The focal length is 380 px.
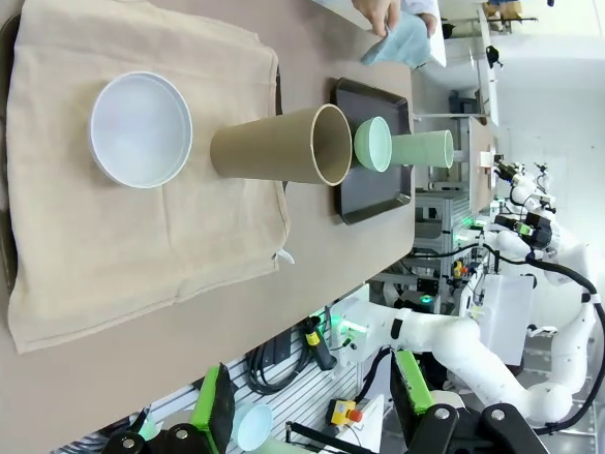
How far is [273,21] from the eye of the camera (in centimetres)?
57.1

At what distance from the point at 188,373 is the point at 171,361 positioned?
0.143ft

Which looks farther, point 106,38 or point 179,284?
point 179,284

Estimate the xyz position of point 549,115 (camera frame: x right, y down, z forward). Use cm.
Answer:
(263.9, -120.2, 327.8)

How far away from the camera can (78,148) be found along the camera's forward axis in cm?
32.4

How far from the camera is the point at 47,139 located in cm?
29.3

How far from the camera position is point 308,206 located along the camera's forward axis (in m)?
0.719

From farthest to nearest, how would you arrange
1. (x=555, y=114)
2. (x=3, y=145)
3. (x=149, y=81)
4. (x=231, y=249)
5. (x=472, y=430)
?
(x=555, y=114) → (x=231, y=249) → (x=149, y=81) → (x=3, y=145) → (x=472, y=430)

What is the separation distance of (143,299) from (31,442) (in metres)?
0.224

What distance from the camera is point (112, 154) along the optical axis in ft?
1.147

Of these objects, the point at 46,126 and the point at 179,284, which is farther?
the point at 179,284

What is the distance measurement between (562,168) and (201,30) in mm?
4149

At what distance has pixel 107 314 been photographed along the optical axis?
366 mm

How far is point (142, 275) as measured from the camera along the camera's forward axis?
400 mm

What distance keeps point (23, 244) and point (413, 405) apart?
345mm

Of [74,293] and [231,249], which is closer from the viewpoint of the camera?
[74,293]

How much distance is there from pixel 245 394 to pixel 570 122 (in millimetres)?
4108

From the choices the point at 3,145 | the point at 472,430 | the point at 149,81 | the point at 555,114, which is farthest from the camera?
the point at 555,114

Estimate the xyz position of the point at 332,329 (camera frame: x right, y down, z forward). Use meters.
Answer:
(0.090, 0.301, 1.077)

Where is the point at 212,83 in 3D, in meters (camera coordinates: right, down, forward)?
(-0.120, -0.196, 0.475)

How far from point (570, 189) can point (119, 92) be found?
432.5 cm

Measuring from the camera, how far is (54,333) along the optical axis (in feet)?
1.039

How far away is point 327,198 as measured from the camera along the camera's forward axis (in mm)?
778
